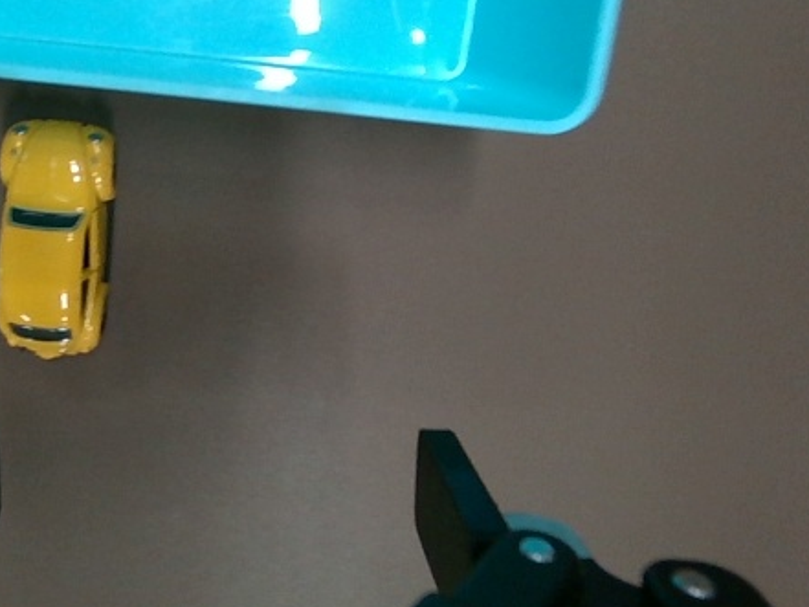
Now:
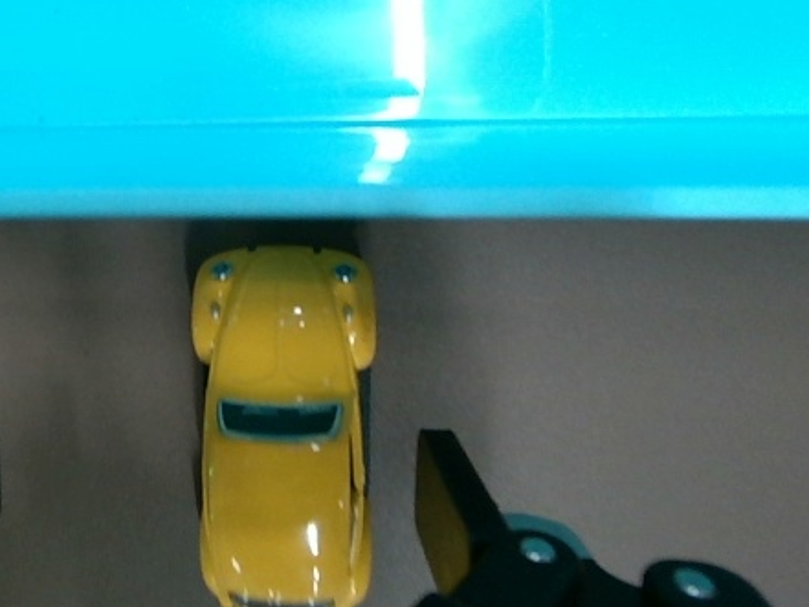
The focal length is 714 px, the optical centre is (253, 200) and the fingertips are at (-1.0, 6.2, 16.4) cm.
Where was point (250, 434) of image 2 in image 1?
[27, 225]
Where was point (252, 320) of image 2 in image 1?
[35, 160]
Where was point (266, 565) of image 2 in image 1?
[32, 307]
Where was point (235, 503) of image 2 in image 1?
[16, 266]
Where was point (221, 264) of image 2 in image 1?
[21, 126]
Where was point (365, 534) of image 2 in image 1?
[97, 299]
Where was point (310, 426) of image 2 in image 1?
[62, 223]
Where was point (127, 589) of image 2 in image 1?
out of view
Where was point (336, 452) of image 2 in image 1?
[76, 240]
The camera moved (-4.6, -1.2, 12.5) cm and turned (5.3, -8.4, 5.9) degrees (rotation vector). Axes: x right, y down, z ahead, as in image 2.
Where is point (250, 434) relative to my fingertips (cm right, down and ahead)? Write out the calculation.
Match in image 1: (27, 225)
Lens distortion: small
With the camera's turn undone = (27, 225) rotated by (-5.3, 8.4, -5.9) degrees = (143, 307)
Parallax in y = 307 - 434 = -127 px
Pixels from centre = 307 - 200 = 107 px
Depth = (focal length * move down - pixels from centre * move ahead) / parallax = (714 * (-1.2) - 107 * 12.5) / (-127) = (-856.8 - 1337.5) / (-127) = -2194.3 / (-127) = 17.3 cm
Right of the camera = (x - centre x) * depth / focal length = (250 - 253) * 17.3 / 714 = -0.1 cm
Down from the camera = (y - centre y) * depth / focal length = (434 - 200) * 17.3 / 714 = 5.7 cm
Offset = (right, down, depth) - fingertips = (-0.1, 5.7, 17.3) - (-1.0, 6.2, 16.4) = (0.9, -0.5, 0.9) cm
Would closing now pinch that exact spot? maybe
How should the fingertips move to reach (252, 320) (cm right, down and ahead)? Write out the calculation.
Match in image 1: (35, 160)
Lens distortion: small
With the camera's turn undone = (35, 160) rotated by (-5.3, 8.4, -5.9) degrees = (146, 243)
Parallax in x = 146 - 252 = -106 px
Pixels from centre = 146 - 253 = -107 px
Depth = (focal length * move right - pixels from centre * move ahead) / parallax = (714 * (-4.6) - (-107) * 12.5) / (-106) = (-3284.4 - (-1337.5)) / (-106) = -1946.9 / (-106) = 18.4 cm
Right of the camera = (x - centre x) * depth / focal length = (252 - 253) * 18.4 / 714 = 0.0 cm
Down from the camera = (y - centre y) * depth / focal length = (320 - 200) * 18.4 / 714 = 3.1 cm
Offset = (right, down, depth) - fingertips = (0.0, 3.1, 18.4) - (-1.0, 6.2, 16.4) = (1.0, -3.1, 2.0) cm
Would closing now pinch that exact spot? no
